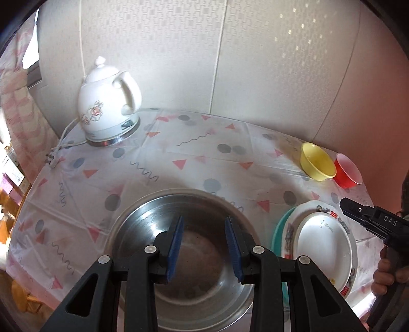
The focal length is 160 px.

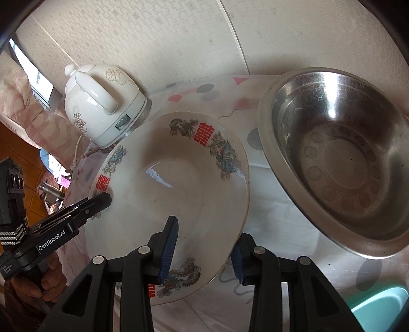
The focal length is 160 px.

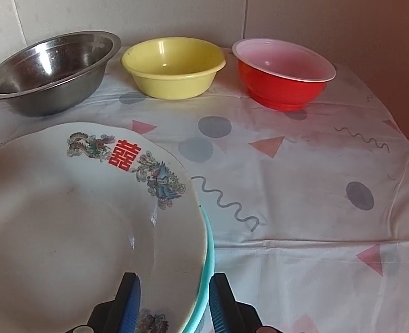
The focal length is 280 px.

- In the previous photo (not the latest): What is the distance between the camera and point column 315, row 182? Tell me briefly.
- Roughly 4.3 inches.
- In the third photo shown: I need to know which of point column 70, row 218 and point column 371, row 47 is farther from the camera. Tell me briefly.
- point column 371, row 47
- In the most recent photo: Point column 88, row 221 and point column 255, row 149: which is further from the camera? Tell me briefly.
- Point column 255, row 149 is more distant.
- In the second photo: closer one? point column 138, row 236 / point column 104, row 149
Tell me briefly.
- Going with point column 138, row 236.
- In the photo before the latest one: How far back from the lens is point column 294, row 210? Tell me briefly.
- Depth: 4.3 inches.
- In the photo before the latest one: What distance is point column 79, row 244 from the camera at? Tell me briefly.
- Estimated at 7.9 inches.
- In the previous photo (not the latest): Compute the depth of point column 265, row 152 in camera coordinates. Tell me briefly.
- About 3.4 inches.
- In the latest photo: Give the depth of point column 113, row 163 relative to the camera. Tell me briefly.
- Maybe 7.5 inches.
